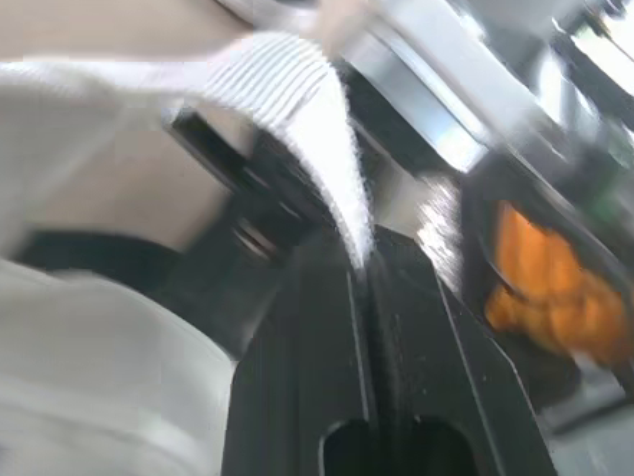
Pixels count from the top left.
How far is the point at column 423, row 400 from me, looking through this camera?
5.9 cm
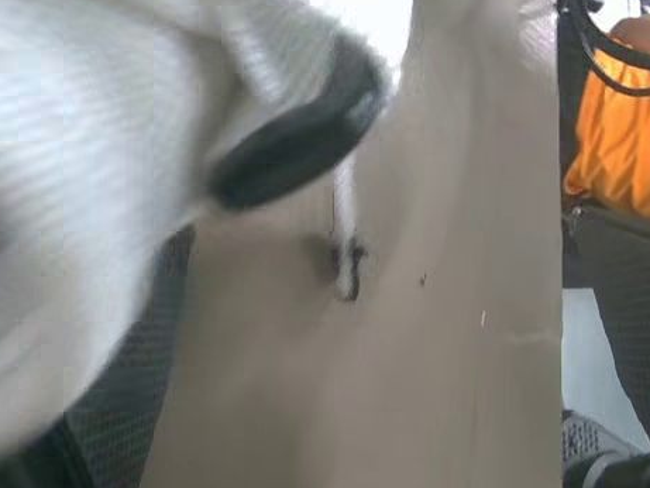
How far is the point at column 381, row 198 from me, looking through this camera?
15.2 cm
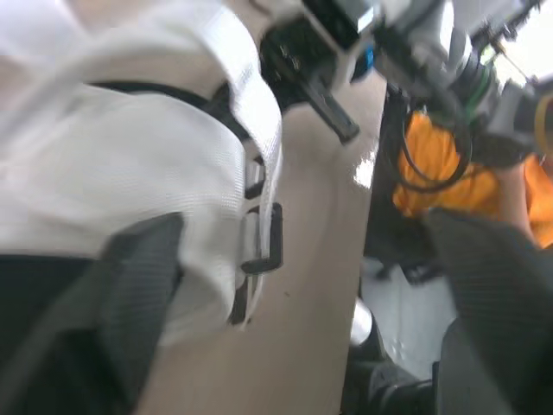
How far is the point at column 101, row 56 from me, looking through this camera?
12.5 cm
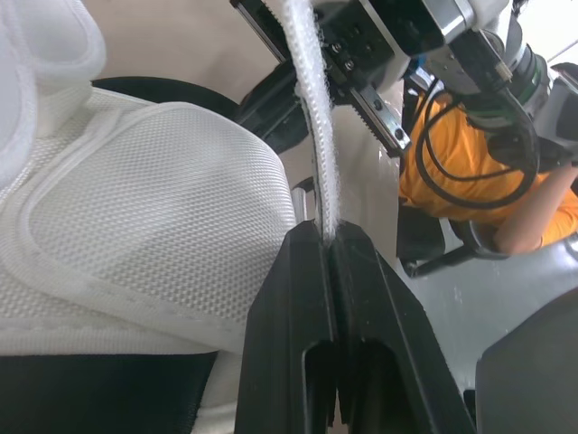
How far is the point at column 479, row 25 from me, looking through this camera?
13.5 cm
